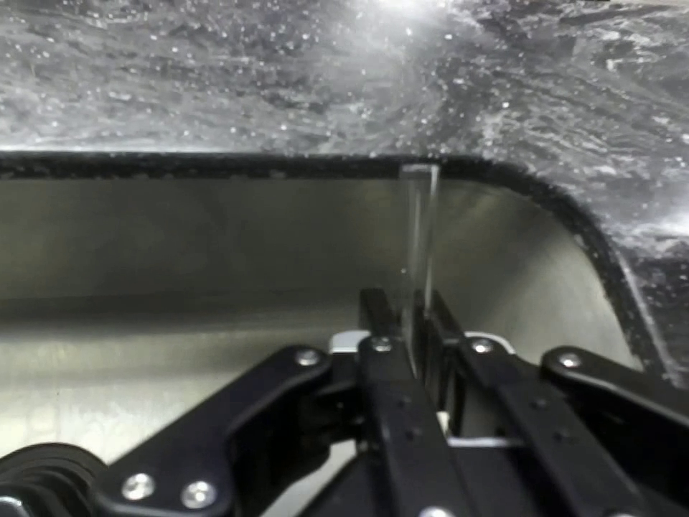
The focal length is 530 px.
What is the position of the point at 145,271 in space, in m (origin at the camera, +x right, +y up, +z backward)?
(-0.082, -0.005, -0.211)

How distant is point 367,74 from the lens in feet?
0.591

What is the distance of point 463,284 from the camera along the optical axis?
203 mm

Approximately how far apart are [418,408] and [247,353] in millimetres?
167

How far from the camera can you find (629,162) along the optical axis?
18.3 centimetres

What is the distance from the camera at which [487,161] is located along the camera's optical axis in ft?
0.563

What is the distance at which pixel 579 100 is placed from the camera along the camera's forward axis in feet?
0.637

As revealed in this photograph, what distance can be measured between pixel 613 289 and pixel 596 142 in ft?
0.175

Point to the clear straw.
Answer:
(420, 237)

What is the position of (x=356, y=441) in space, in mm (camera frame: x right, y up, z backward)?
(3, -44, -127)

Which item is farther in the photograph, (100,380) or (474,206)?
(100,380)

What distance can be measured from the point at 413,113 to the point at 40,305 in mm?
180

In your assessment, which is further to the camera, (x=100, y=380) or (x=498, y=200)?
(x=100, y=380)

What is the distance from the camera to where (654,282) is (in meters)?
0.160

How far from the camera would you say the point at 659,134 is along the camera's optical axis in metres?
0.193

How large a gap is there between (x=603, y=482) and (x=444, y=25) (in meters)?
0.171

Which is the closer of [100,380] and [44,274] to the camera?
[44,274]

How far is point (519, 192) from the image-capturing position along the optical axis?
0.174 m
